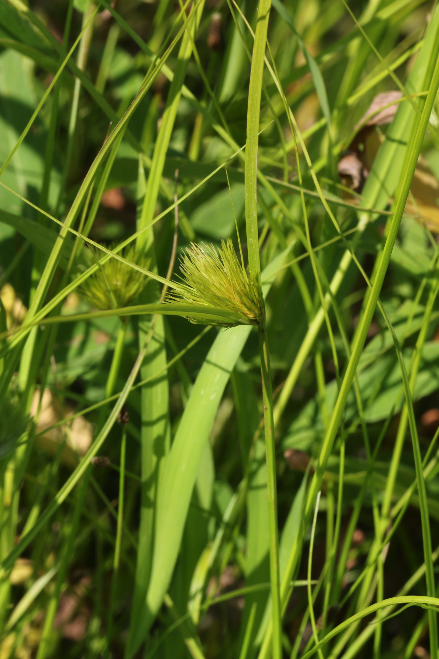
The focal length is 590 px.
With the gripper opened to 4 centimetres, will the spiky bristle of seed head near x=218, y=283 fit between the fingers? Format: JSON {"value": true}
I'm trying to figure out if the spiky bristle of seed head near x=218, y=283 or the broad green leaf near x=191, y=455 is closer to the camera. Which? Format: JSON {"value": "spiky bristle of seed head"}
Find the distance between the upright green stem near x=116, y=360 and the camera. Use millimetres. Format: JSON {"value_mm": 153}
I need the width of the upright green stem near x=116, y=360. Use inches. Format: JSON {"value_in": 0.1}
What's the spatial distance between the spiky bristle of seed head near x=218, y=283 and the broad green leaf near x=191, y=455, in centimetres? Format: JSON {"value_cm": 6.3}
